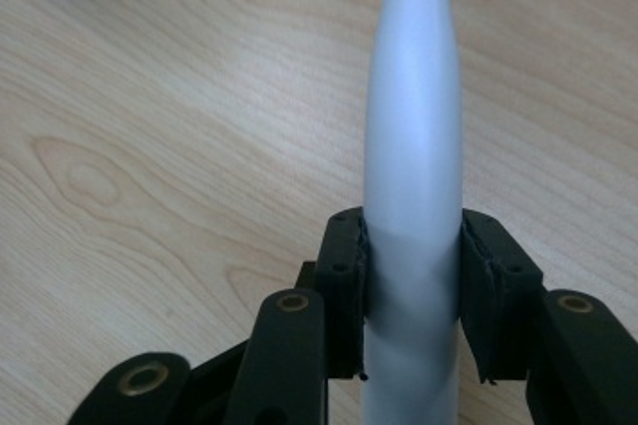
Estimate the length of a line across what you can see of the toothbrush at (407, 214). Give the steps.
True span ≈ 2.2 cm
Edges: (364, 214), (459, 215)
Span in pixels = √((459 − 364)² + (215 − 214)²) = 95 px
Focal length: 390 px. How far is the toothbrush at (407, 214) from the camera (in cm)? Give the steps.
Distance from the camera = focal length × true span ÷ span in pixels = 390 × 2.2 ÷ 95 = 9.0 cm
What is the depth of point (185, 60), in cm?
15.6
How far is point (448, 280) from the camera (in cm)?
9.0
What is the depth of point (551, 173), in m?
0.140
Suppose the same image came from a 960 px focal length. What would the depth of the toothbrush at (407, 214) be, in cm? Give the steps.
Distance from the camera = focal length × true span ÷ span in pixels = 960 × 2.2 ÷ 95 = 22.2 cm
